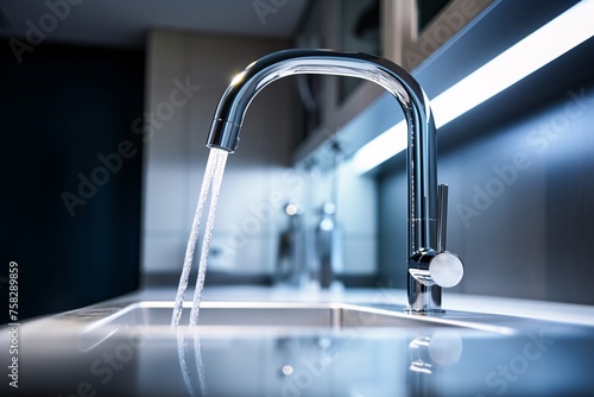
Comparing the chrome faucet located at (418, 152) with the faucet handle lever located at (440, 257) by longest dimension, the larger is the chrome faucet.
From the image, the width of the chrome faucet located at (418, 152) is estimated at 21.0 cm.
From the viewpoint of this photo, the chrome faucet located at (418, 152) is 100.7 cm away.
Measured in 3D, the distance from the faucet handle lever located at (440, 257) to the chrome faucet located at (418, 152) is 13.5 cm.
